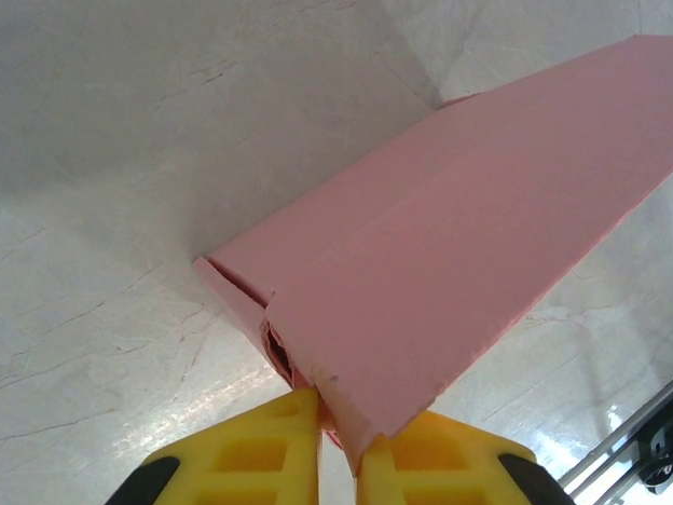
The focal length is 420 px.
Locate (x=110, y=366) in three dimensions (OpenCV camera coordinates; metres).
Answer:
(-0.092, 0.046, 0.170)

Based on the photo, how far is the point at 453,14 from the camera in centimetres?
22.2

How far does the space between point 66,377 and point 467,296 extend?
0.525ft

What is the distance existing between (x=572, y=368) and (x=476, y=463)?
0.299 meters

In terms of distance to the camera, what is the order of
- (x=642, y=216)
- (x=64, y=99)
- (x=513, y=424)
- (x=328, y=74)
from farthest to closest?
(x=642, y=216) → (x=513, y=424) → (x=328, y=74) → (x=64, y=99)

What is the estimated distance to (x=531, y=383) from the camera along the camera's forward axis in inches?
11.52

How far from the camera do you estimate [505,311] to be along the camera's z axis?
0.076m

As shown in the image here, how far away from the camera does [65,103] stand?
0.151 meters

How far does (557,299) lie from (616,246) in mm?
72

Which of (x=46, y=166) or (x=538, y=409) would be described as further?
(x=538, y=409)

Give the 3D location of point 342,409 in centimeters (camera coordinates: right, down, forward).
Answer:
(0.1, 2.7, 7.2)

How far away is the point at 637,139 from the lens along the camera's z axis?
101 millimetres

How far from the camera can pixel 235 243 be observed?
0.176 metres

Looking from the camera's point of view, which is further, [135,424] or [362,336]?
[135,424]

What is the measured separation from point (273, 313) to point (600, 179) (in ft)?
0.258

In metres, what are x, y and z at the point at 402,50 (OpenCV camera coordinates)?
(0.033, -0.101, 0.211)

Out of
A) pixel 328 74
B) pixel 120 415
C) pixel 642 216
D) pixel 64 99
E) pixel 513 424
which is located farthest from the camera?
pixel 642 216

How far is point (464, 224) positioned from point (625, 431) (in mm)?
377

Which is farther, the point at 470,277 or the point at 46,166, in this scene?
the point at 46,166

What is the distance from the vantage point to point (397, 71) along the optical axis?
0.694ft

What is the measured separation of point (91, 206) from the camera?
159 mm

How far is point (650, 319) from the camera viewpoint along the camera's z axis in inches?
13.92

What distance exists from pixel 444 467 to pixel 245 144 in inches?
5.94
